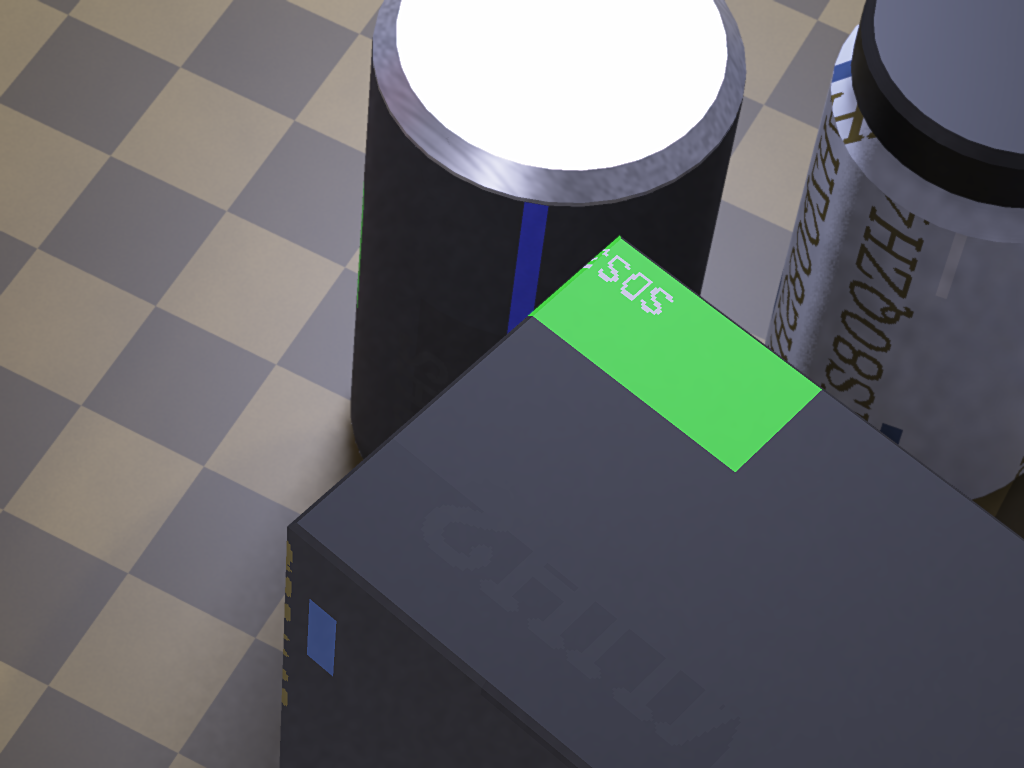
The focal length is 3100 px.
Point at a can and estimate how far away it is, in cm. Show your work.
Location: (526, 170)
Endpoints: (361, 218), (711, 240)
Size in the image = sqrt((711 - 361)**2 + (240 - 218)**2) = 351 px
True size ~ 6.5 cm
Distance from the camera = focal length * true size / size in the image = 3100 * 6.5 / 351 = 57.4 cm
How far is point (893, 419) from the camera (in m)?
0.61
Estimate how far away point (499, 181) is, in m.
0.53
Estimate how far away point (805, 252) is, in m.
0.60
